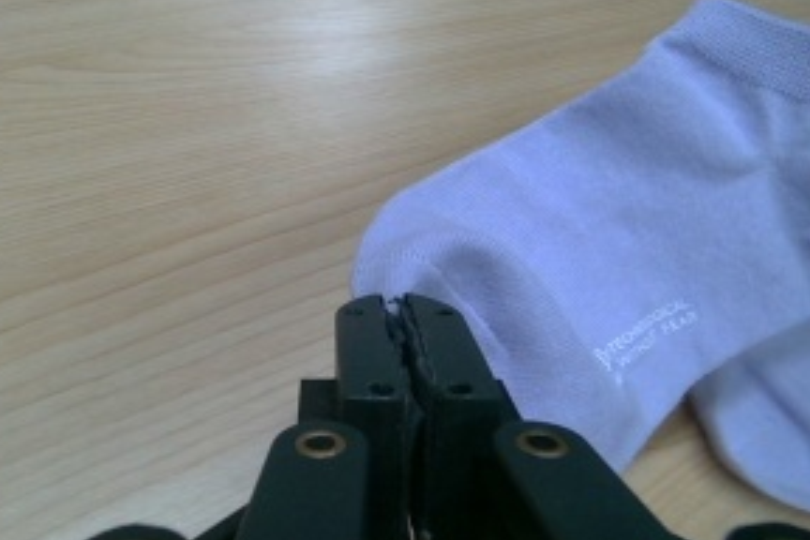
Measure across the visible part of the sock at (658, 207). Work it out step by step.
True size ≈ 7.8 cm
Endpoints: (576, 100), (760, 339)
Size in pixels = √((760 - 576)² + (339 - 100)²) = 302 px
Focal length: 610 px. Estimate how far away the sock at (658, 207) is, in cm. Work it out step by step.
Depth = focal length · true size / size in pixels = 610 · 7.8 / 302 = 15.8 cm
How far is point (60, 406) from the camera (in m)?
0.18
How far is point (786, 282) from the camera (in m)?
0.16
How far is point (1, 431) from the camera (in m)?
0.17
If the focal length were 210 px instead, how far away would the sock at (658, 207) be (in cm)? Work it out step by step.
Depth = focal length · true size / size in pixels = 210 · 7.8 / 302 = 5.4 cm
